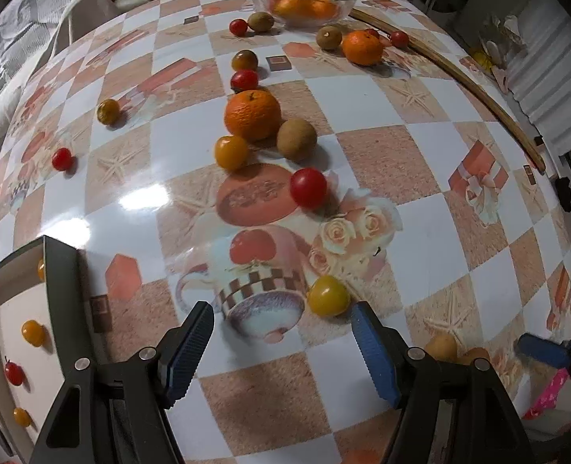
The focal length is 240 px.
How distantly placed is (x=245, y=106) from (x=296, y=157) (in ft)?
0.15

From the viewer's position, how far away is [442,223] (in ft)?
0.49

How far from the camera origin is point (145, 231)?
13.9 cm

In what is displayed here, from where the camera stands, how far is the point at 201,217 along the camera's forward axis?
0.14 metres

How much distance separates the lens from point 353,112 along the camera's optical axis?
170 millimetres

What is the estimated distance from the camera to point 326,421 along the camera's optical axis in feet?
0.37

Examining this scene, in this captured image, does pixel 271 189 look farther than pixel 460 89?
No

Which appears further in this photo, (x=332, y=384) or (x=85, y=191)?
(x=85, y=191)

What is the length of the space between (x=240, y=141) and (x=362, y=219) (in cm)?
8.9

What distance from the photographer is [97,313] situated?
0.12 m

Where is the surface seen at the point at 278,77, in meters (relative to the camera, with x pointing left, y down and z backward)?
(0.006, -0.132, -0.177)

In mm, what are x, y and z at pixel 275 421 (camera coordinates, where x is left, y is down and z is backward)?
(6, 112, -113)

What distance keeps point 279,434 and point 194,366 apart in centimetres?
8.1

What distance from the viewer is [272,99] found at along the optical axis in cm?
13.8

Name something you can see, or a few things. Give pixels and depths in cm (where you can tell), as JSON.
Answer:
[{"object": "checkered tablecloth", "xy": [379, 157], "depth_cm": 16.0}, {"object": "kiwi", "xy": [296, 139], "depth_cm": 13.6}, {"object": "long wooden stick", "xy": [473, 87]}, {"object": "yellow cherry tomato", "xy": [328, 295], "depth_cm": 11.7}, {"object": "glass bowl", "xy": [342, 1]}, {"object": "orange", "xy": [363, 47], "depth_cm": 16.5}]

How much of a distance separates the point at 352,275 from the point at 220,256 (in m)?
0.08

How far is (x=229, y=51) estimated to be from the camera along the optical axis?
18.7 cm

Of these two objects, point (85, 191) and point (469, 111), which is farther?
point (469, 111)
